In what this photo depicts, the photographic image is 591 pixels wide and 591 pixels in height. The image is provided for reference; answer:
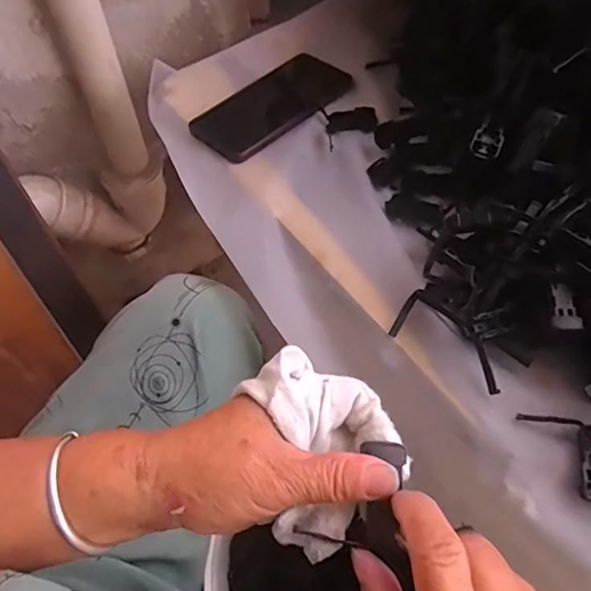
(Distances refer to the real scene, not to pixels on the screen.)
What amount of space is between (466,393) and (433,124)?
0.247 meters

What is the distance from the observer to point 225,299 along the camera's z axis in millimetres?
439

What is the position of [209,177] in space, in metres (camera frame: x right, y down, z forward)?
(-0.076, -0.105, 0.465)

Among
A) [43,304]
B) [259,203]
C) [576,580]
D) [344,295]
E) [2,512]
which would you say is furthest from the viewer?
[43,304]

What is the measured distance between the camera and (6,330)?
64.4 centimetres

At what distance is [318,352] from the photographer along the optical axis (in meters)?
0.376

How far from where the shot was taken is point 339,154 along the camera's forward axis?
48.1 cm

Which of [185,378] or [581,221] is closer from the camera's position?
[581,221]

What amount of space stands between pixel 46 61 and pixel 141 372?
40.4 centimetres

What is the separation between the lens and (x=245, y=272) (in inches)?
15.74

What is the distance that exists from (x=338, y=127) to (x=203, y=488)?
0.373 m

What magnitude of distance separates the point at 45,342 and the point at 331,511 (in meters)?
0.567

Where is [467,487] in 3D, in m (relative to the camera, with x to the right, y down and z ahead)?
(0.106, 0.118, 0.320)

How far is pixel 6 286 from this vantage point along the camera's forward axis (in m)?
0.606

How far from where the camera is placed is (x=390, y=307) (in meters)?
0.384

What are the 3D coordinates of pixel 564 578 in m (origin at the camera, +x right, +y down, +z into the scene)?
(0.147, 0.154, 0.284)

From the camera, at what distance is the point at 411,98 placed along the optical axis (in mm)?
506

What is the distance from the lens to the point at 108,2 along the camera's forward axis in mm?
568

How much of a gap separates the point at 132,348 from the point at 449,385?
238mm

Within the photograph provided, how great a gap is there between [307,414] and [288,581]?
12.51 inches

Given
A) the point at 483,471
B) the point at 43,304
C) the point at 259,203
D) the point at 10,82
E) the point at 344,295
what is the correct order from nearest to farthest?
the point at 483,471, the point at 344,295, the point at 259,203, the point at 10,82, the point at 43,304

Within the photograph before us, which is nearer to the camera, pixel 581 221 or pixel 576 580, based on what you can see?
pixel 576 580

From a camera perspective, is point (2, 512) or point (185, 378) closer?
point (2, 512)
